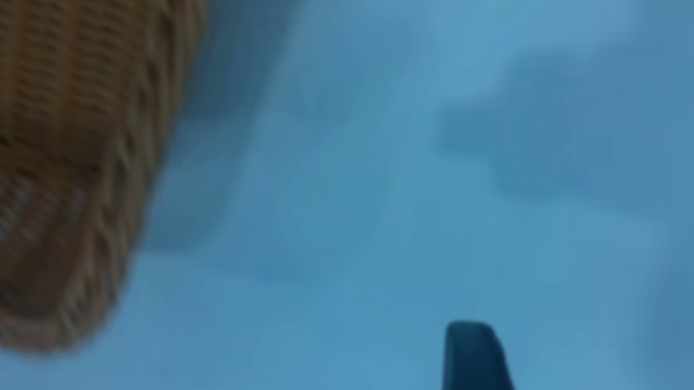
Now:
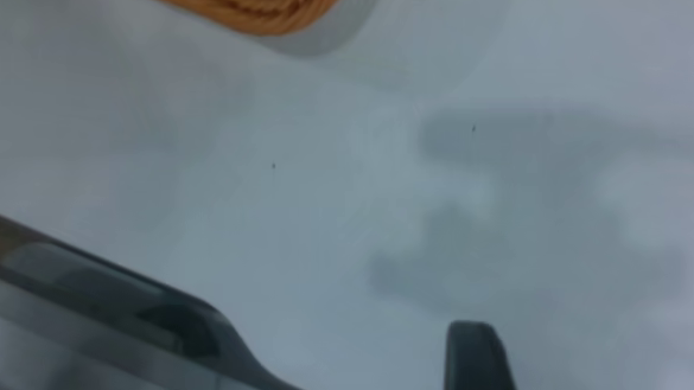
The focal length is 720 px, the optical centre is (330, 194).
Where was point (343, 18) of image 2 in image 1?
[191, 199]
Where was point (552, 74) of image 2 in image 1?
[450, 231]
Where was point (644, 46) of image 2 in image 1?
[561, 184]
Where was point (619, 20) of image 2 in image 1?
[523, 157]
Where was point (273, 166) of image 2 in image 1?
[160, 364]
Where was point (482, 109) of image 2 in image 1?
[376, 280]
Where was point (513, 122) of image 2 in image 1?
[415, 291]
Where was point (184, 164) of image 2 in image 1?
[67, 374]
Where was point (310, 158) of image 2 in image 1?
[196, 353]
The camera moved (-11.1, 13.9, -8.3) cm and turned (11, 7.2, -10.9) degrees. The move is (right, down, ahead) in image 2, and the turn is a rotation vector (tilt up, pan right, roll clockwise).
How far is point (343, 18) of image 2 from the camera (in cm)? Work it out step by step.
Same point in image 1: (191, 199)
Lens distortion: small
With the camera's turn undone = (191, 199) rotated by (-11, -7.2, 10.9) degrees = (80, 304)
Shift in y = 304 - 18 = 286 px
Pixels from centre = 304 - 194 = 110 px
Depth = (focal length × move down - pixels from centre × move ahead) / shift = (720 × 13.9 - 110 × (-8.3)) / 286 = (10008 - (-913)) / 286 = 10921 / 286 = 38.2 cm
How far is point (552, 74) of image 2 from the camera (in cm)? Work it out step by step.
Same point in image 1: (450, 231)
Lens distortion: small
With the camera's turn undone = (450, 231) rotated by (-11, -7.2, 10.9) degrees = (338, 385)
Shift in y = 385 - 74 = 311 px
Pixels from centre = 385 - 194 = 191 px
Depth = (focal length × move down - pixels from centre × move ahead) / shift = (720 × 13.9 - 191 × (-8.3)) / 311 = (10008 - (-1585.3)) / 311 = 11593.3 / 311 = 37.3 cm
